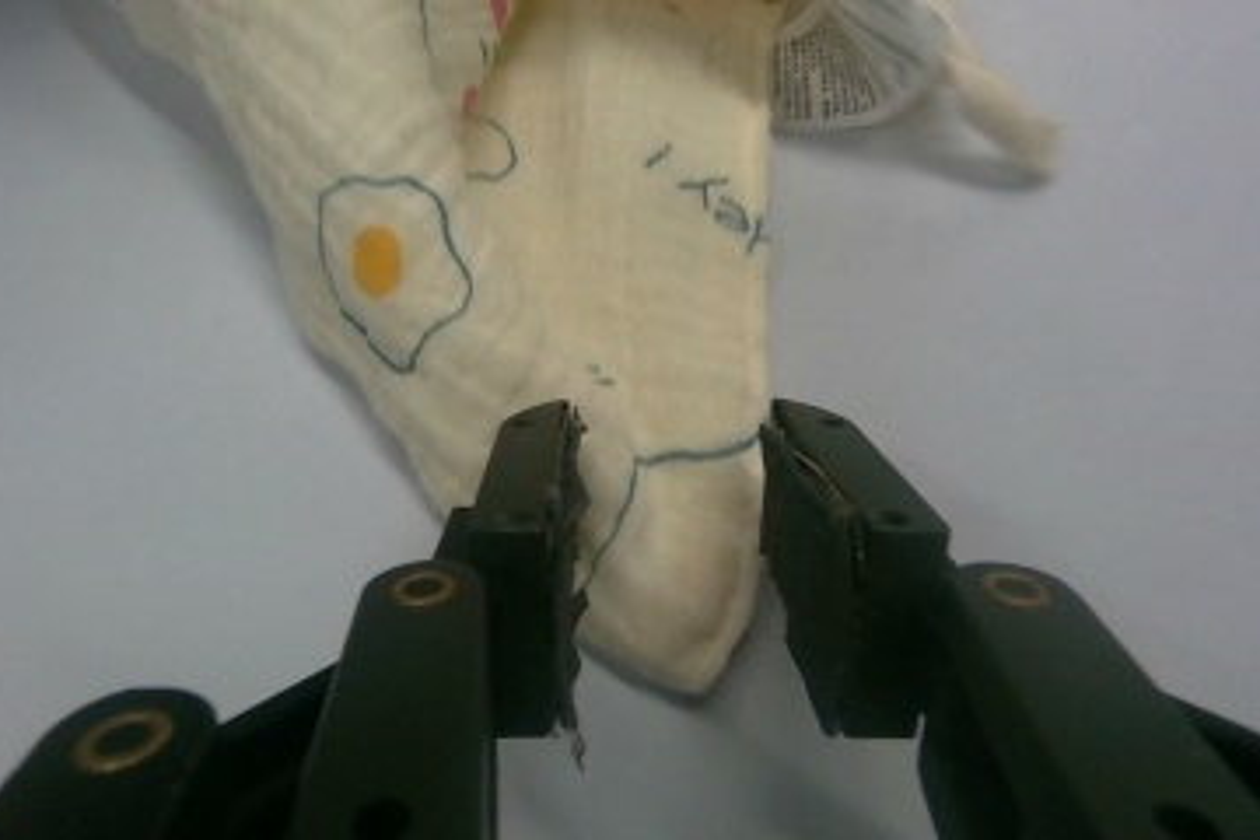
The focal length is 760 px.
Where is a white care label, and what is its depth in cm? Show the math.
Location: (859, 47)
Endpoints: (775, 64), (939, 64)
Apparent size = 939 - 775 = 164 px
True size ≈ 3.1 cm
Distance = focal length * true size / apparent size = 760 * 3.1 / 164 = 14.4 cm
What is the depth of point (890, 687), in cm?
7.1
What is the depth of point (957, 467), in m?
0.121
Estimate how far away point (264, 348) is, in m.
0.144
